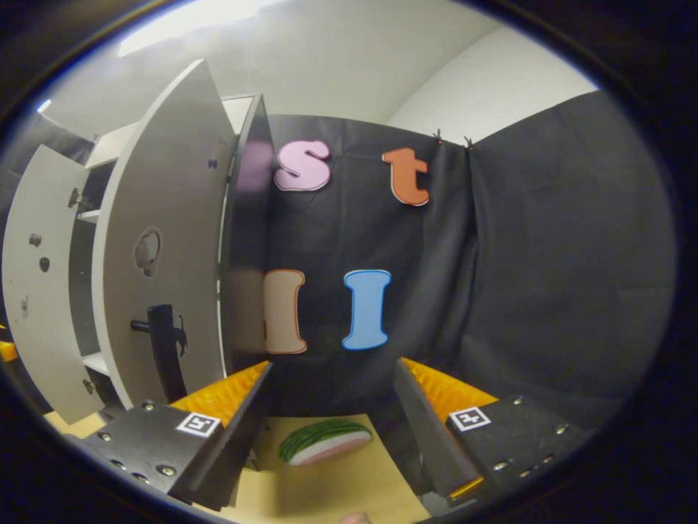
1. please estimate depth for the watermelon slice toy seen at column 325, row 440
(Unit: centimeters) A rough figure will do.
43
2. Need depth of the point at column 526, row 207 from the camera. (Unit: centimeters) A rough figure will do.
64
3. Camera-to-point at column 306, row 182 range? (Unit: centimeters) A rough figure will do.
74
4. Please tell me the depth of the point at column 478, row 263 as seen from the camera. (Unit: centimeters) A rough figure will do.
84
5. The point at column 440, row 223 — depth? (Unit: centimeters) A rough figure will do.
84
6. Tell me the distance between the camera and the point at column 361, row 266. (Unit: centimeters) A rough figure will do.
77
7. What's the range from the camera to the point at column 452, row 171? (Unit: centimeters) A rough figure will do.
88
